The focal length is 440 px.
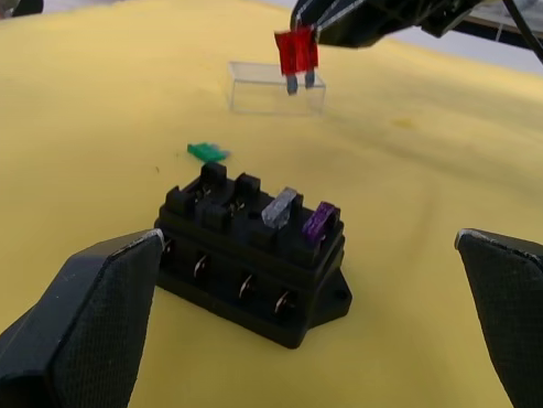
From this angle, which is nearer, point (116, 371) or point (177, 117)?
point (116, 371)

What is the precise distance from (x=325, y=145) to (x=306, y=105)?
0.190 ft

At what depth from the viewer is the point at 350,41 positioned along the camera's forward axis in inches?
6.13

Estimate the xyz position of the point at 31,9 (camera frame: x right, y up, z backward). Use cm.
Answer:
(-24.3, 19.6, -43.4)

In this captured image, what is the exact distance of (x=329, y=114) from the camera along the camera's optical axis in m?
0.316

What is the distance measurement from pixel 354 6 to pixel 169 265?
0.364ft

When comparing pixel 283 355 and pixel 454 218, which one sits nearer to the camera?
pixel 283 355

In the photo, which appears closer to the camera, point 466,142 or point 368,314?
point 368,314

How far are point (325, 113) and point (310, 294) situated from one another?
200 millimetres

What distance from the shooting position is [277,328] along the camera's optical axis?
0.145 m

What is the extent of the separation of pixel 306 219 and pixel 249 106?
0.163 meters

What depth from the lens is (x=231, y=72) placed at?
0.976ft

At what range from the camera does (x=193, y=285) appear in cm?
15.5

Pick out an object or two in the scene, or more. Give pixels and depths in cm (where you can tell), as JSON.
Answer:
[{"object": "clear cover", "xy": [277, 88]}, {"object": "green fuse", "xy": [207, 150], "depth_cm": 24.2}, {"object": "purple fuse", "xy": [318, 222], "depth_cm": 14.6}]

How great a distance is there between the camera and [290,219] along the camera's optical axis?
0.158 meters

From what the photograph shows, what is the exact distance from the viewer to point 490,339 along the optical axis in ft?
0.291

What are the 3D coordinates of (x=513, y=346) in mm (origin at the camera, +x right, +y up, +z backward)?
(45, -27, -80)

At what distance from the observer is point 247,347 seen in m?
0.144
